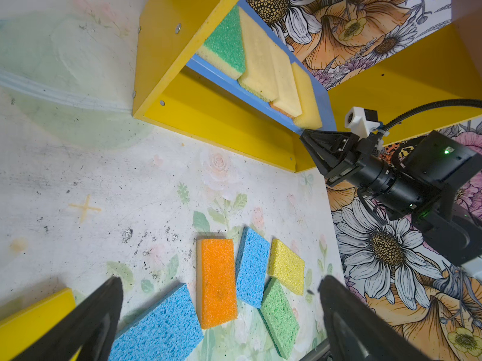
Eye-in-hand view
[request] Scanning upward from the bottom edge of the image, which of the orange rectangular sponge located at (216,300) or the pale tan sponge located at (308,121) do you hit first?
[reply] The orange rectangular sponge
[request] A graduated filter darkens the photo progressively toward its top edge. Which of the pale tan sponge located at (308,121) or the orange rectangular sponge located at (216,300) gets darkened more?
[reply] The pale tan sponge
